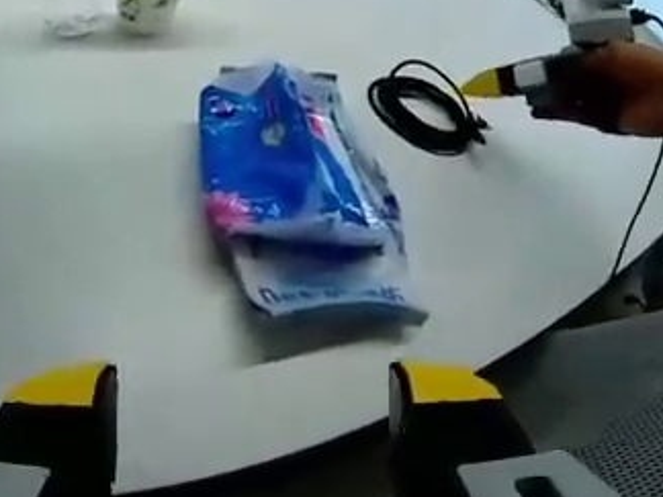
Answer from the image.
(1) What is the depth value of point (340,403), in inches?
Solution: around 8.5 inches
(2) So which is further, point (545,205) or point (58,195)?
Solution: point (545,205)
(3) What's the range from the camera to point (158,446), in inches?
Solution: around 6.6 inches
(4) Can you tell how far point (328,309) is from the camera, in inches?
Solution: around 8.3 inches
